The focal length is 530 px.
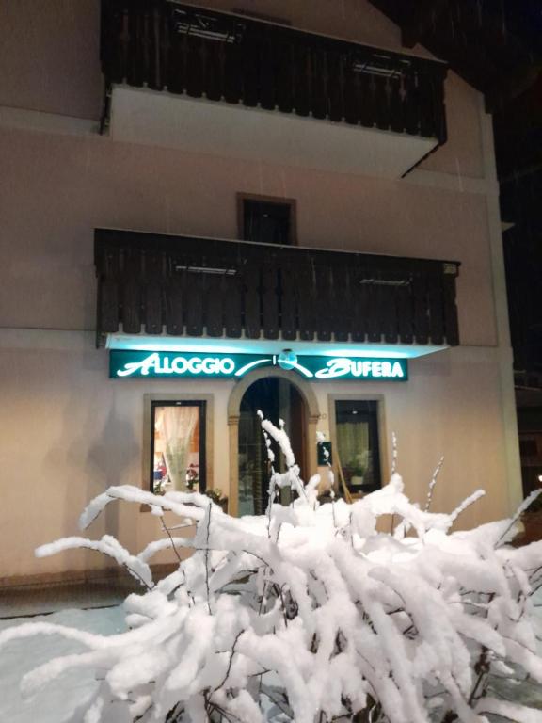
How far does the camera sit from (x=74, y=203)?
27.8ft

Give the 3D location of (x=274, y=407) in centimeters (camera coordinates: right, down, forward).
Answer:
(7, 99, 1142)

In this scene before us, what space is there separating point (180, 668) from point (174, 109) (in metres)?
8.35

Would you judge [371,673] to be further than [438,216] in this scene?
No

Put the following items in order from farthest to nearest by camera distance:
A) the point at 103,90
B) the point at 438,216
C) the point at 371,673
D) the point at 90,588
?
the point at 438,216
the point at 103,90
the point at 90,588
the point at 371,673

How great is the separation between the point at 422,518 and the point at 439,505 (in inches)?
325

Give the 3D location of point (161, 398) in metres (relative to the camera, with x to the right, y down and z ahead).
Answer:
(-1.77, 0.60, 8.52)

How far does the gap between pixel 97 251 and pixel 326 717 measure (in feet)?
23.2

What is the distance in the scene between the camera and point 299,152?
9.56 m

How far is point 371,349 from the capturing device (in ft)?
30.2

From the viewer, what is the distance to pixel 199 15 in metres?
8.05

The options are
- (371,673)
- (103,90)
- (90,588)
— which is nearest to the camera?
(371,673)

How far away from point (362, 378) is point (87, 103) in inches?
261

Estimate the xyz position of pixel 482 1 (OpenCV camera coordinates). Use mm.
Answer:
(4248, -7237, 10586)

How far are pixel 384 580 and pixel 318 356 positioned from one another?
25.7 feet

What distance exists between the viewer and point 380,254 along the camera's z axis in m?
9.11

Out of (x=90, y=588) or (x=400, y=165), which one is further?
(x=400, y=165)

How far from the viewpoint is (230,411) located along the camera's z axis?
887 cm

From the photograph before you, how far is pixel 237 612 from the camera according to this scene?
1672 millimetres

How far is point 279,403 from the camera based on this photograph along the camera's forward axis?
37.2ft

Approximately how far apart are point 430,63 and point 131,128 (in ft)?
18.2

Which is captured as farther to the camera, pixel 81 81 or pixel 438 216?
pixel 438 216

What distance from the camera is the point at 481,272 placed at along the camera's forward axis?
10.9 m
